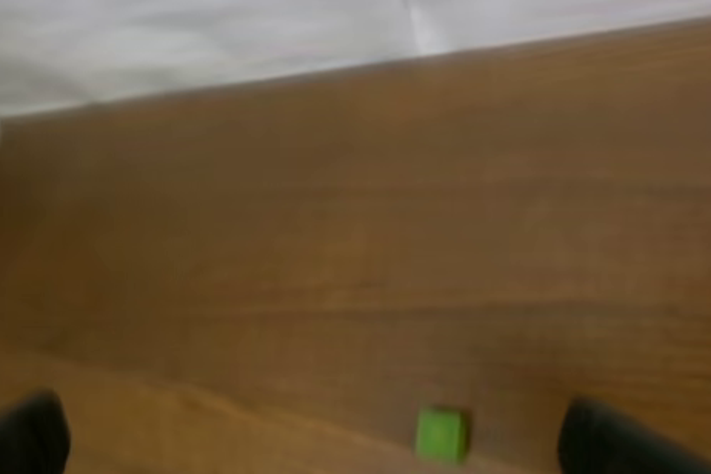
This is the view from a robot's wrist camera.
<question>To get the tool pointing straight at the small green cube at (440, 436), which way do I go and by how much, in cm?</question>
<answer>Right 8.3cm, down 18.2cm</answer>
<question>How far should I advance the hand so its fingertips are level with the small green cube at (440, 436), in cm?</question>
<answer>~16.8cm</answer>
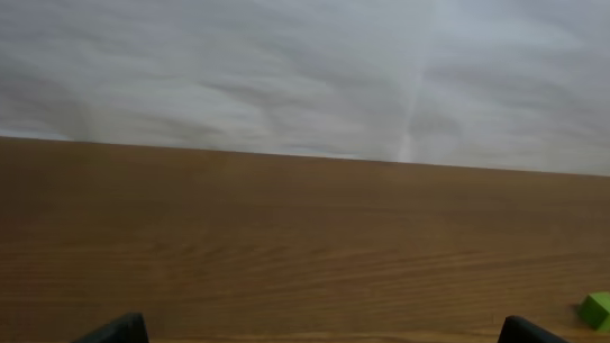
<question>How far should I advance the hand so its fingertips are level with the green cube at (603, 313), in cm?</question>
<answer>~21.1cm</answer>
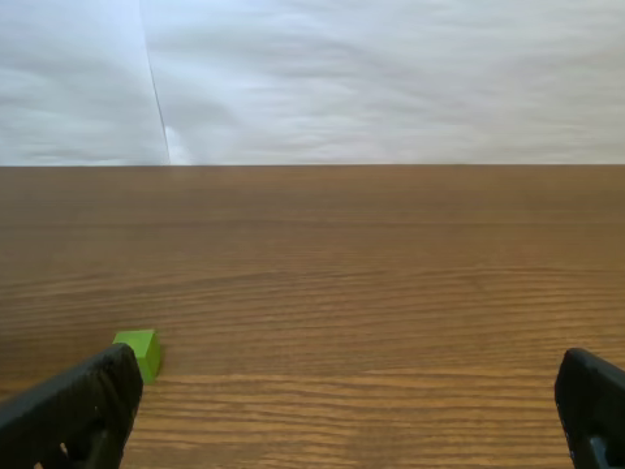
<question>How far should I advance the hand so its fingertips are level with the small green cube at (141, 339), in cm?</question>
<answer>~15.6cm</answer>
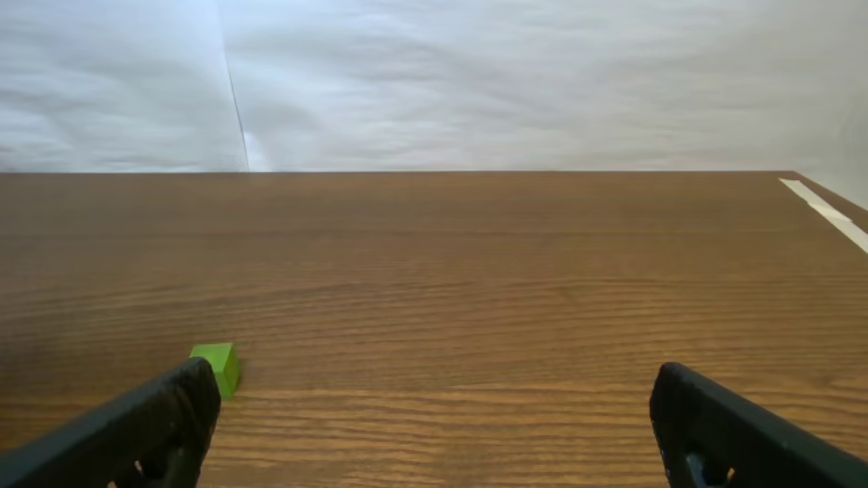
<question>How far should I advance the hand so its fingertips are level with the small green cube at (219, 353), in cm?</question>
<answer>~15.6cm</answer>
